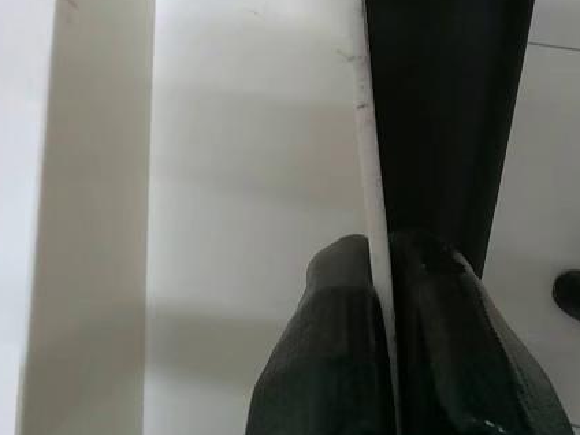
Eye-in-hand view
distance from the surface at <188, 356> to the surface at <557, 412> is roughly 4 inches
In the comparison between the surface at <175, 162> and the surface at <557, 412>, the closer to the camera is the surface at <557, 412>.
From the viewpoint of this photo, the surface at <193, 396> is 6 inches away.
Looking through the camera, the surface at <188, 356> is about 6 inches away.
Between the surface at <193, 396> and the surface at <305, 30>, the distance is 4 inches.
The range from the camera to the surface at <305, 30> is 6 inches.
